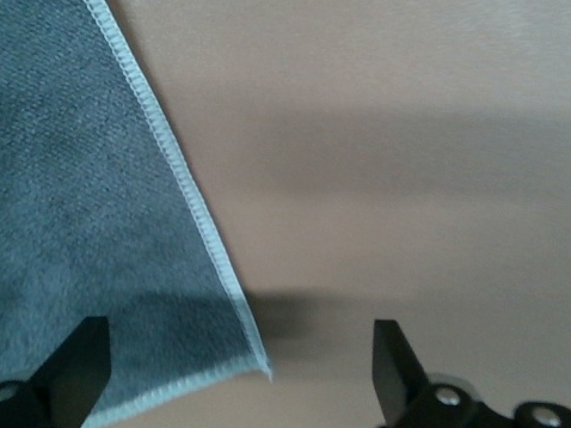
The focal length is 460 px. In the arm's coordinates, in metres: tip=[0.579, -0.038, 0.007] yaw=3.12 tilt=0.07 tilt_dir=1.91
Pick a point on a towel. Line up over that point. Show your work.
Towel: pixel (24, 185)
Where the gripper would land: (246, 321)
Error right in the picture ≈ -0.075 m
Error up in the picture ≈ 0.052 m
Picture right, in the arm's axes = (cos(yaw), sin(yaw)) = (cos(3.12), sin(3.12)) = (-1.000, 0.022)
Picture up, in the arm's axes = (-sin(yaw), cos(yaw)) = (-0.022, -1.000)
Move = error right × picture right + error up × picture up = -0.075 × (-1.000, 0.022) + 0.052 × (-0.022, -1.000) = (0.074, -0.054) m
New position = tip + move = (0.579, -0.038) + (0.074, -0.054) = (0.653, -0.092) m
Length of the move = √(0.074² + (-0.054)²) = 0.092 m
Lined up before moving (within 0.02 m)? 0.092 ≥ 0.02, so no
